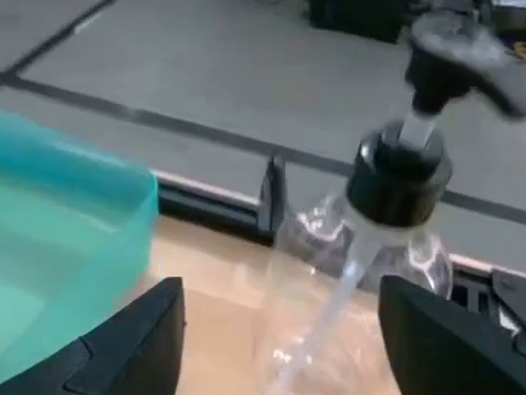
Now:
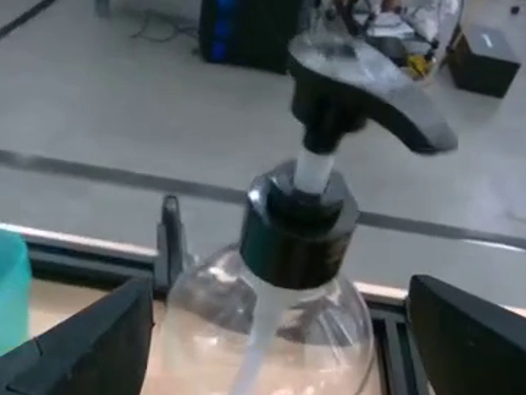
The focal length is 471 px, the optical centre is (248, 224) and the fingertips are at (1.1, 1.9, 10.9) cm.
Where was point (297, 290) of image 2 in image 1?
[390, 229]
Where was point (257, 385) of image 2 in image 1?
[340, 323]
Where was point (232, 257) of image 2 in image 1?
[337, 199]
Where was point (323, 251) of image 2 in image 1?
[416, 199]
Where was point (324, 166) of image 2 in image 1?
[427, 127]
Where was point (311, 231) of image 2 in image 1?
[408, 182]
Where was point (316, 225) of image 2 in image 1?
[413, 177]
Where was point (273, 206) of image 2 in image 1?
[379, 158]
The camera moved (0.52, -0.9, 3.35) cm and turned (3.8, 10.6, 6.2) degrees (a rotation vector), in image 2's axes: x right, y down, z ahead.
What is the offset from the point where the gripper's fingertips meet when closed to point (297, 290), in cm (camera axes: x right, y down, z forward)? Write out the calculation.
Same point in image 1: (390, 229)
Lens distortion: small
With the camera's turn undone = (390, 229) rotated by (-3.8, -10.6, -6.2) degrees = (301, 249)
Parallax in y = 249 − 290 = -41 px
Pixels from centre = 249 − 224 = 25 px
Depth = (focal length × move down − pixels from centre × move ahead) ÷ parallax = (471 × (-0.9) − 25 × 3.35) ÷ (-41) = (-423.9 − 83.75) ÷ (-41) = -507.65 ÷ (-41) = 12.4 cm
Right of the camera = (x − centre x) × depth ÷ focal length = (297 − 248) × 12.4 ÷ 471 = 1.3 cm
Down from the camera = (y − centre y) × depth ÷ focal length = (290 − 224) × 12.4 ÷ 471 = 1.7 cm
Offset = (right, down, depth) − fingertips = (1.3, 1.7, 12.4) − (1.1, 1.9, 10.9) = (0.2, -0.2, 1.5) cm
Between the fingers? maybe
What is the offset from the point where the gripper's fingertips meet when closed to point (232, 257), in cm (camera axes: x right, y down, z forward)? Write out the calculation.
Same point in image 1: (337, 199)
Lens distortion: small
With the camera's turn undone = (337, 199) rotated by (-3.8, -10.6, -6.2) degrees = (247, 226)
Parallax in y = 226 − 257 = -31 px
Pixels from centre = 226 − 224 = 2 px
Depth = (focal length × move down − pixels from centre × move ahead) ÷ parallax = (471 × (-0.9) − 2 × 3.35) ÷ (-31) = (-423.9 − 6.7) ÷ (-31) = -430.6 ÷ (-31) = 13.9 cm
Right of the camera = (x − centre x) × depth ÷ focal length = (232 − 248) × 13.9 ÷ 471 = -0.5 cm
Down from the camera = (y − centre y) × depth ÷ focal length = (257 − 224) × 13.9 ÷ 471 = 1.0 cm
Offset = (right, down, depth) − fingertips = (-0.5, 1.0, 13.9) − (1.1, 1.9, 10.9) = (-1.6, -0.9, 3.0) cm
Between the fingers? no
